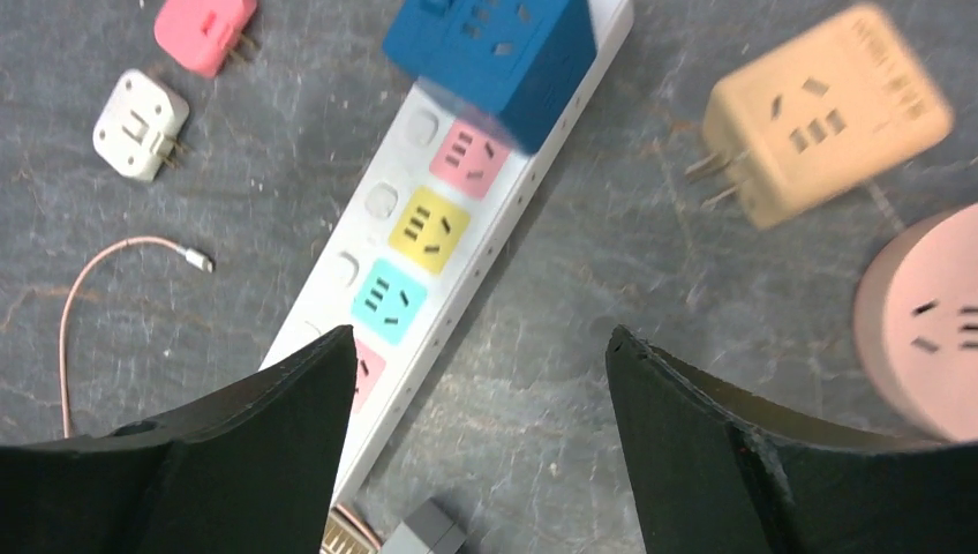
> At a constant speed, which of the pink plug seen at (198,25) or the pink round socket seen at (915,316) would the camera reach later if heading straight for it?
The pink plug
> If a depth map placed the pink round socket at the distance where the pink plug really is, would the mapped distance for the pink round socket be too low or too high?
Too high
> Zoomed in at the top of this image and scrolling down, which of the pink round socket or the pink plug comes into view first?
The pink plug
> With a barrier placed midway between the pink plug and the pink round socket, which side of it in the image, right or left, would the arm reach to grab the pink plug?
Left
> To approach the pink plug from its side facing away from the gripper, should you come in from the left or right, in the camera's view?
Left
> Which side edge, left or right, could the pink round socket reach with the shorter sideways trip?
Right
